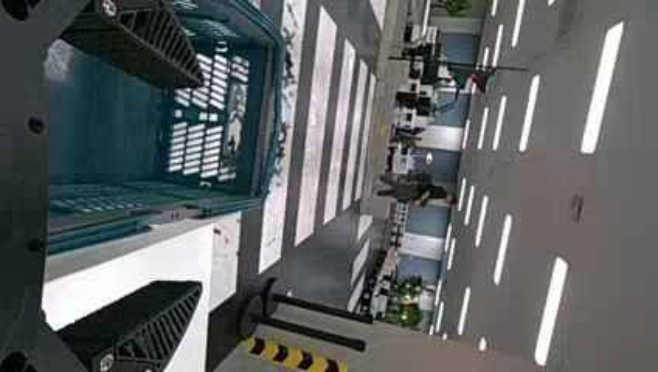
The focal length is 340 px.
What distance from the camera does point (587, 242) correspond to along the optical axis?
3.198 m

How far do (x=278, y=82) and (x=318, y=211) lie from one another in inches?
140.16

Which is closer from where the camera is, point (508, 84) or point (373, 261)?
point (508, 84)

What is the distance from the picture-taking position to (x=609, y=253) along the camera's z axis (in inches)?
110.95

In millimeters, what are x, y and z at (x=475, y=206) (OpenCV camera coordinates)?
(4056, 625, 9296)

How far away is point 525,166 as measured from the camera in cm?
549.1

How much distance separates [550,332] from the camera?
3.593 metres

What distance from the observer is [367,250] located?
869.4 cm

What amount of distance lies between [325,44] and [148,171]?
3.096m

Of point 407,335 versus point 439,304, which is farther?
point 439,304

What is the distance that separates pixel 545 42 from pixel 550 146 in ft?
6.984

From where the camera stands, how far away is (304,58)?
110.48 inches

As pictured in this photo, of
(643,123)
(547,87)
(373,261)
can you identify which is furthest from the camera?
(373,261)

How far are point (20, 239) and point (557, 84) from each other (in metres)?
5.769

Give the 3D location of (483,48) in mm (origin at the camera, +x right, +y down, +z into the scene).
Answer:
(5614, -4952, 12170)

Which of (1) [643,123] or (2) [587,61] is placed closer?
(1) [643,123]

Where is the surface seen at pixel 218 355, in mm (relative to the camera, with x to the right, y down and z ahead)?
(-727, 1124, 2187)

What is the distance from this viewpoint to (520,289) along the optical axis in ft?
15.635

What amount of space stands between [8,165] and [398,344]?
2993 millimetres

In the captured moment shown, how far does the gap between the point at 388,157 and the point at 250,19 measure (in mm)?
9102

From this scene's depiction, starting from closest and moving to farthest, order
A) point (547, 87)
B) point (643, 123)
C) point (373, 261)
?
point (643, 123) < point (547, 87) < point (373, 261)

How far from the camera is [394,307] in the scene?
10187 mm

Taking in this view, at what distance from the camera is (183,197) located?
0.330 metres
